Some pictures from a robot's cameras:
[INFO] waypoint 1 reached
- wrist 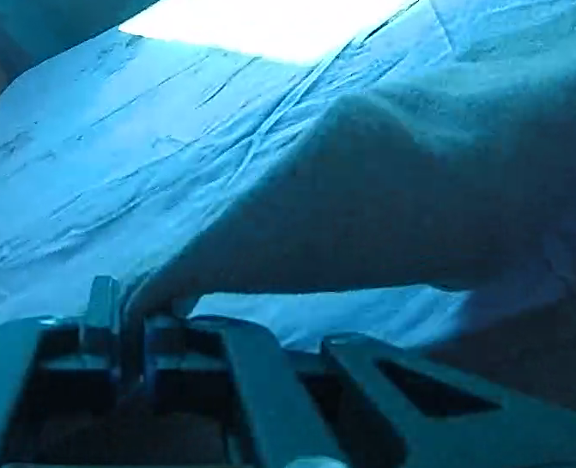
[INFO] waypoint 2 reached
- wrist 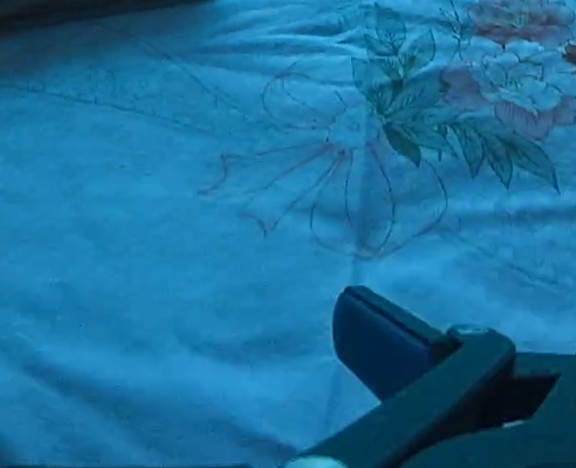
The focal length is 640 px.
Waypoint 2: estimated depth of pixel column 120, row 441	21.5 cm
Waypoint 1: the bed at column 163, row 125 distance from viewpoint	68.3 cm
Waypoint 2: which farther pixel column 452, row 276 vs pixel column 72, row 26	Pixel column 72, row 26
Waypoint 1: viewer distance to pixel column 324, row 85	54.0 cm
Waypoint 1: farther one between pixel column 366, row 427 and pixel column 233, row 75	Pixel column 233, row 75
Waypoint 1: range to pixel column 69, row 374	9.3 cm
